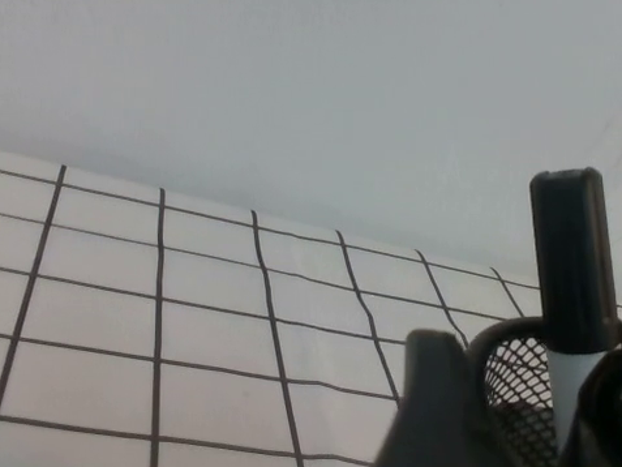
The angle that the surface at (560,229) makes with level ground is 75 degrees.
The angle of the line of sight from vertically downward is 66 degrees.
